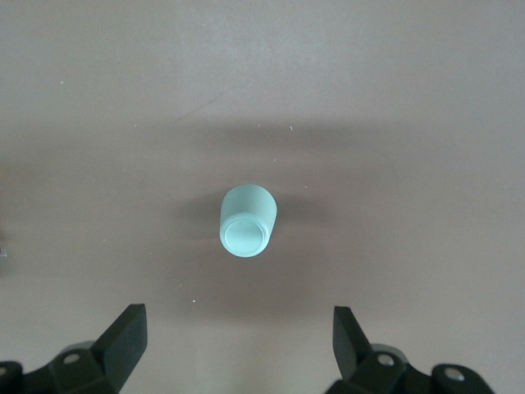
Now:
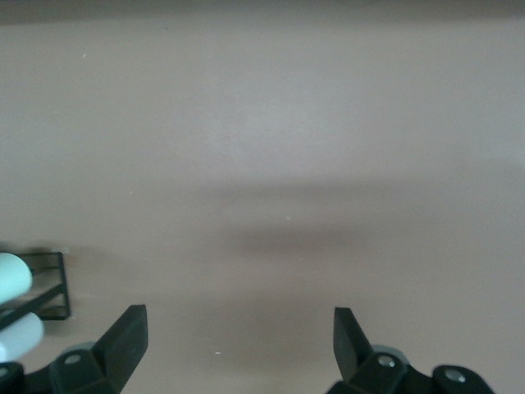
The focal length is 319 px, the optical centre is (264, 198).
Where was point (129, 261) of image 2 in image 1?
[71, 184]
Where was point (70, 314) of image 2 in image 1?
[1, 252]
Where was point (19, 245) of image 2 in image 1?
out of view
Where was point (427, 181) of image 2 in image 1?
[496, 81]
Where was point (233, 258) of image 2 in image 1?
[213, 183]
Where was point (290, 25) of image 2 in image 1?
out of view
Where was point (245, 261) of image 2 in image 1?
[230, 188]
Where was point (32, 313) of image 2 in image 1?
out of view
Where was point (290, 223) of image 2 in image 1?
[294, 137]
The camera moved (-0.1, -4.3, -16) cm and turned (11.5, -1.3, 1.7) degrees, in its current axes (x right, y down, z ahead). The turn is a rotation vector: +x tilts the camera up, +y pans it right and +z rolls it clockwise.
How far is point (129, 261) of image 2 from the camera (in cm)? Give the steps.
Same point in image 1: (71, 184)
Lens distortion: small
Corrected for the turn = (71, 184) rotated by (-11.5, 1.3, -1.7) degrees = (79, 254)
Shift in x = 79 − 129 = -50 px
Pixels from centre = 79 − 264 = -185 px
Depth = (focal length × move right − pixels from centre × move ahead) ÷ shift = (319 × (-0.1) − (-185) × (-16)) ÷ (-50) = (-31.9 − 2960) ÷ (-50) = -2991.9 ÷ (-50) = 59.8 cm
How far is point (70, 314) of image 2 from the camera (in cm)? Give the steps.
Same point in image 1: (1, 252)
Lens distortion: small
Corrected for the turn = (1, 252) rotated by (-11.5, 1.3, -1.7) degrees = (1, 328)
Shift in x = 1 − 70 = -69 px
Pixels from centre = 1 − 264 = -263 px
Depth = (focal length × move right − pixels from centre × move ahead) ÷ shift = (319 × (-0.1) − (-263) × (-16)) ÷ (-69) = (-31.9 − 4208) ÷ (-69) = -4239.9 ÷ (-69) = 61.4 cm
